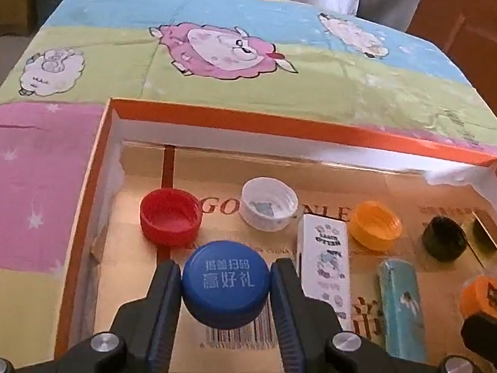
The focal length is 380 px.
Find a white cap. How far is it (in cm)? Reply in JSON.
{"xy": [268, 204], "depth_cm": 19.7}
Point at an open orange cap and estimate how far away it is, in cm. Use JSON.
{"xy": [378, 226], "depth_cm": 20.2}
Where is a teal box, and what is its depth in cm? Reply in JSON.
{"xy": [401, 312], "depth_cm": 16.0}
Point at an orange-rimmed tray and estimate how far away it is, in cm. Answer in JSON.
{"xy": [292, 121], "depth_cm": 22.1}
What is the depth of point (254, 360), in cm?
14.6
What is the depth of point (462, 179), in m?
0.260
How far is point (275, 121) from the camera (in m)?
0.220
